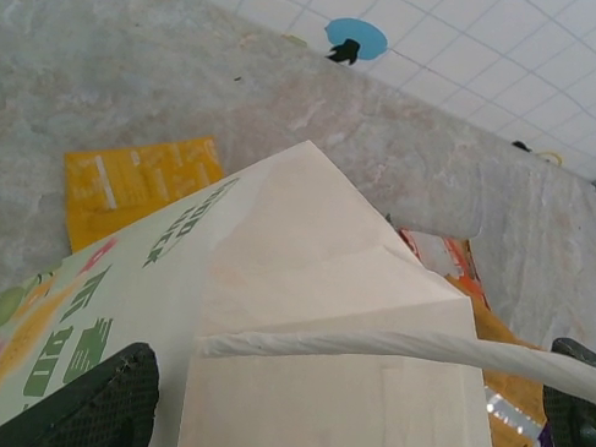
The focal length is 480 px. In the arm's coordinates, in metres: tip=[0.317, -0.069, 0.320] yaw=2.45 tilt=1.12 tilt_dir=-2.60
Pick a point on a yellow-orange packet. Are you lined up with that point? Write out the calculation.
Yellow-orange packet: at (138, 180)
Going straight down, the gripper lands at: (351, 365)
Error right in the image ≈ -0.012 m
Error up in the image ≈ 0.192 m
Image right, in the arm's axes = (cos(yaw), sin(yaw)) = (cos(2.45), sin(2.45)) = (-0.770, 0.638)
Image up, in the arm's axes = (-sin(yaw), cos(yaw)) = (-0.638, -0.770)
Move = error right × image right + error up × image up = -0.012 × (-0.770, 0.638) + 0.192 × (-0.638, -0.770) = (-0.113, -0.155) m
New position = tip + move = (0.317, -0.069) + (-0.113, -0.155) = (0.204, -0.224) m
Distance to move = √((-0.113)² + (-0.155)²) = 0.192 m
Lined up (within 0.02 m)? 0.192 ≥ 0.02, so no
